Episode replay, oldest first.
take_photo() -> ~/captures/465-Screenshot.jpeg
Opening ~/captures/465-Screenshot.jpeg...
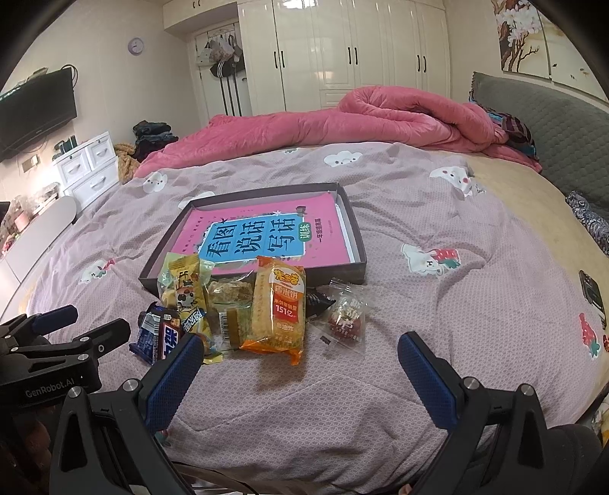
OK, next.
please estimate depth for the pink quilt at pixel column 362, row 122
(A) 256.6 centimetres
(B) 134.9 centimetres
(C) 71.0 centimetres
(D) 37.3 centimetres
C
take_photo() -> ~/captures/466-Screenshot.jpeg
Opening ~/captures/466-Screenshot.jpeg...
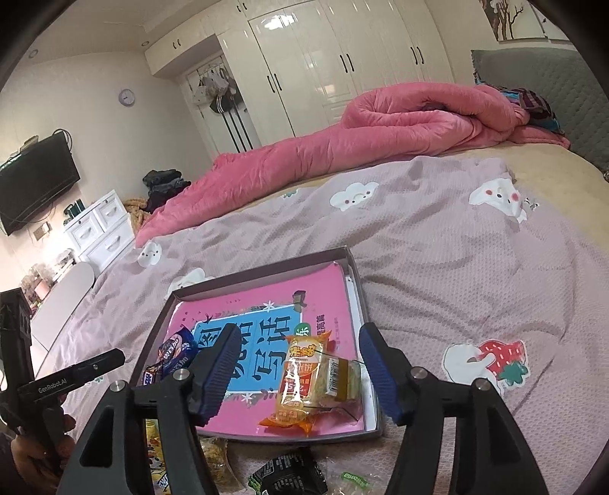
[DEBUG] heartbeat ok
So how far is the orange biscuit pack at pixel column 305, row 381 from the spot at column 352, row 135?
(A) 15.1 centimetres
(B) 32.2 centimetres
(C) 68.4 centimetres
C
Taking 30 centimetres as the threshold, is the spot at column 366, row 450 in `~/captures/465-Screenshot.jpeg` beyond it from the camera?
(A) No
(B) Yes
A
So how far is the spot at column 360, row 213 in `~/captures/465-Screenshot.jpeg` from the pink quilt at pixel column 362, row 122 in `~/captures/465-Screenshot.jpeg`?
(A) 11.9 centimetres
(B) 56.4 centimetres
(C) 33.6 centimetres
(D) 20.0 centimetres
B
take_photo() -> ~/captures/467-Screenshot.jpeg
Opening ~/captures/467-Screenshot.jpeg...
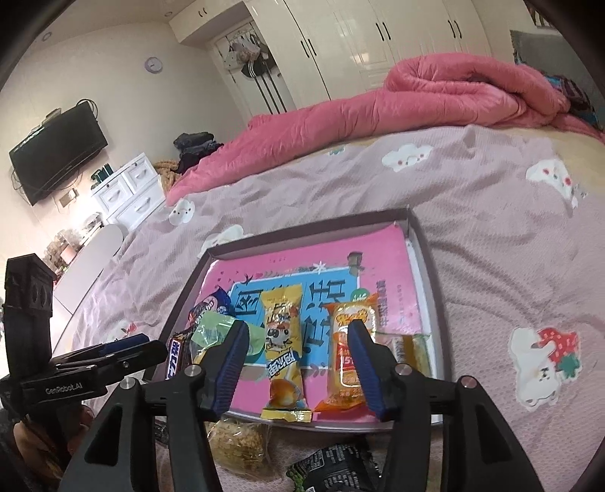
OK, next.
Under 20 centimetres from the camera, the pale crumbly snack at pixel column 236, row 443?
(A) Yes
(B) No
A
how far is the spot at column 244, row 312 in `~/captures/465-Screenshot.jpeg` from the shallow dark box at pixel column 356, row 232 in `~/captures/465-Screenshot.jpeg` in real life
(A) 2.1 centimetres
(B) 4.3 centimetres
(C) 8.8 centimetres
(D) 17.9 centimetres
D
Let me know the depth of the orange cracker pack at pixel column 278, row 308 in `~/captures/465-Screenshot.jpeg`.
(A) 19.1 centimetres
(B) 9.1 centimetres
A
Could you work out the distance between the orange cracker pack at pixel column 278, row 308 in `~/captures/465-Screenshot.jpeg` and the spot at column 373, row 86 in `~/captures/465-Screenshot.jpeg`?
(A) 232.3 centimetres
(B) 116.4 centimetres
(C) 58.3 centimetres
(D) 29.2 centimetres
B
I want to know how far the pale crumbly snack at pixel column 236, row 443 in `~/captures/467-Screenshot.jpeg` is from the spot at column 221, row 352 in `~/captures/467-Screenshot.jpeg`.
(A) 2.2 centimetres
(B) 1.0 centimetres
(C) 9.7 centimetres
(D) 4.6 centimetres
C
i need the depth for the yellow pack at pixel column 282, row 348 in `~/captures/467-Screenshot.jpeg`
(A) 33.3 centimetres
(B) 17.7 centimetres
B
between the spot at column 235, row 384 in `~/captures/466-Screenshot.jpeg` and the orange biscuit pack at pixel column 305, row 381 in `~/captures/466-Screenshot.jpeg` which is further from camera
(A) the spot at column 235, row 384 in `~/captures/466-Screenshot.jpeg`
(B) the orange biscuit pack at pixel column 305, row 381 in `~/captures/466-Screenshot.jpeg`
A
